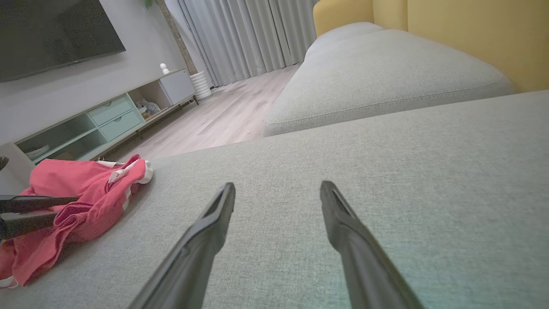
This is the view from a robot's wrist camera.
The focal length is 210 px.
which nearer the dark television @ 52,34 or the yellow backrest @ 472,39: yellow backrest
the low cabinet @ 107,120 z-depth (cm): 183.2
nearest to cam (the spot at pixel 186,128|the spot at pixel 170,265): spot at pixel 170,265
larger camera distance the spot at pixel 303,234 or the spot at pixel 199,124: spot at pixel 199,124
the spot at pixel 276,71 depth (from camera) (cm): 326.1
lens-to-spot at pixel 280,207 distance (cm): 19.3
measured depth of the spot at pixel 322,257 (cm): 14.3
